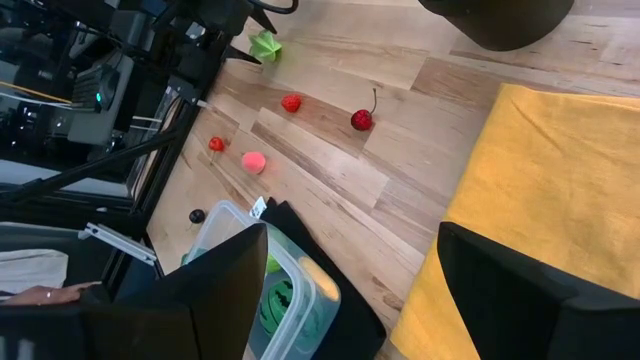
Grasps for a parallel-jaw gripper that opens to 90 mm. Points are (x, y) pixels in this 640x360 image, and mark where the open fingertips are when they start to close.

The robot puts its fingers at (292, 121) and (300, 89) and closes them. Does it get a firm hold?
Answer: Yes

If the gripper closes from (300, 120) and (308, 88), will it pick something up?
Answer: No

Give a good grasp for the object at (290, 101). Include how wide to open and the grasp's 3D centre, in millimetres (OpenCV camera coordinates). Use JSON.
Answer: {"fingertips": [[287, 119], [302, 91]], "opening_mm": 44, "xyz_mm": [-44, -105, 450]}

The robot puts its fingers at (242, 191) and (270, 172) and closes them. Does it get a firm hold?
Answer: No

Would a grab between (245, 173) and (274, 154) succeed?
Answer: Yes

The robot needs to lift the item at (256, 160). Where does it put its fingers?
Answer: [[258, 146], [258, 181]]

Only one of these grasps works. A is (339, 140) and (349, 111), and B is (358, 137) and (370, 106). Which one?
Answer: B

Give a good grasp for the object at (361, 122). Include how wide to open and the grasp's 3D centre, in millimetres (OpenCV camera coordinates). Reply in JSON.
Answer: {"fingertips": [[353, 138], [376, 105]], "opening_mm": 44, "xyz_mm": [41, -65, 358]}

